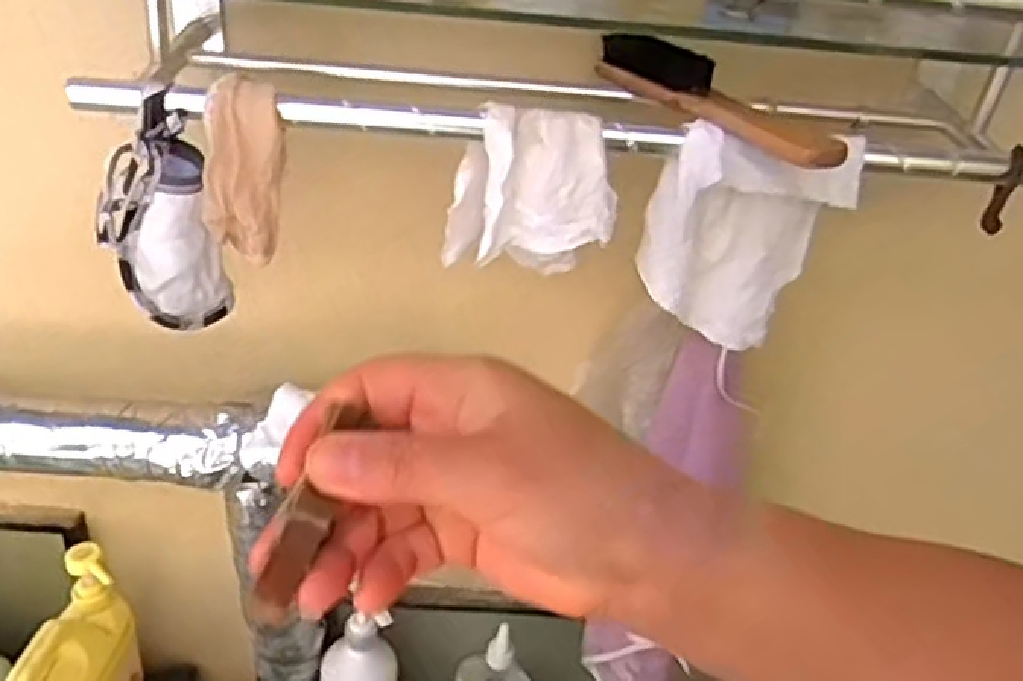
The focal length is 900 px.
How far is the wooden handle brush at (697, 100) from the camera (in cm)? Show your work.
Edges: (602, 46), (846, 155)
Real span across the line of sight ≈ 15.9 cm
Apparent span = sqrt((846 - 602)^2 + (155 - 46)^2) = 267 px
Distance from the camera = focal length * real span / apparent span = 900 * 15.9 / 267 = 53.6 cm
